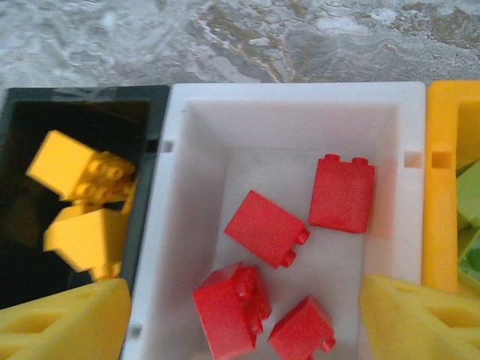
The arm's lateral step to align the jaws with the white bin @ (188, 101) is 0.028 m to the left.
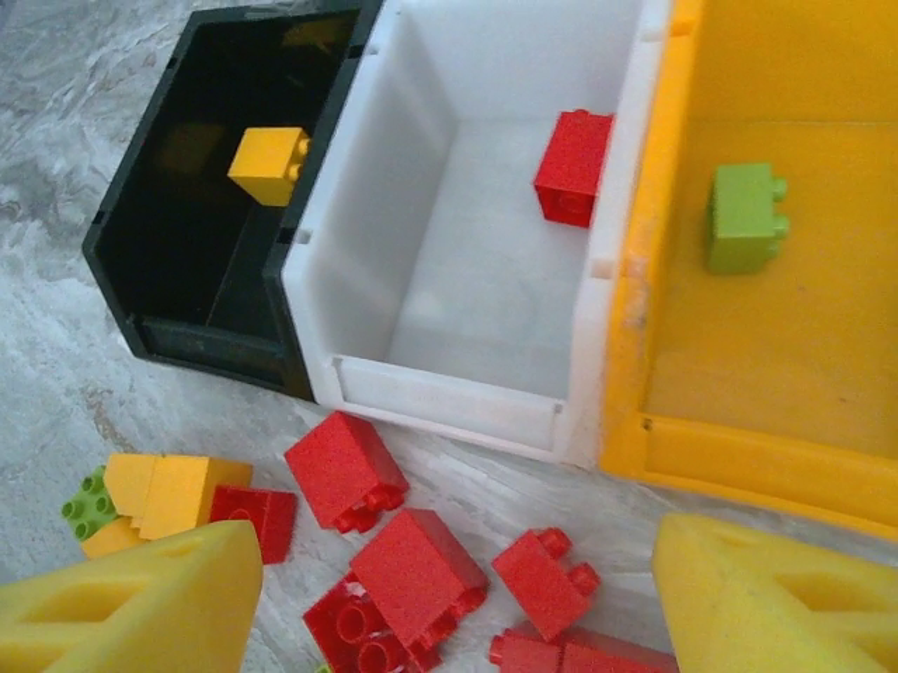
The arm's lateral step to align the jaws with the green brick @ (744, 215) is 0.107 m to the right.
